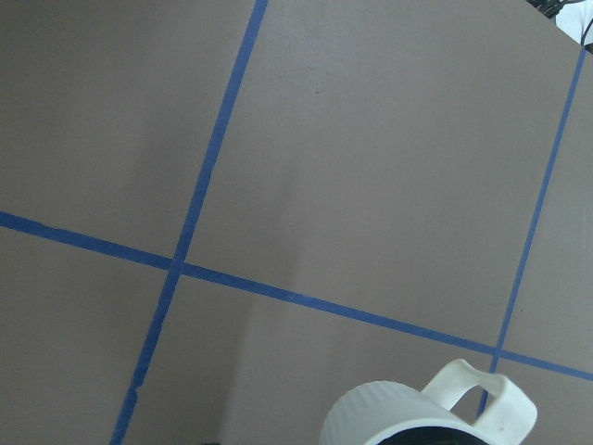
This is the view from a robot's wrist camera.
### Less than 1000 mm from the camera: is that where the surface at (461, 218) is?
yep

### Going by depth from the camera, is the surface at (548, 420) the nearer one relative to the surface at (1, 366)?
nope

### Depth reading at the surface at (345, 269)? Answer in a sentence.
The surface at (345, 269) has a depth from the camera of 416 mm.

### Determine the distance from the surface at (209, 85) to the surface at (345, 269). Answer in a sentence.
Between the surface at (209, 85) and the surface at (345, 269), the distance is 206 mm.

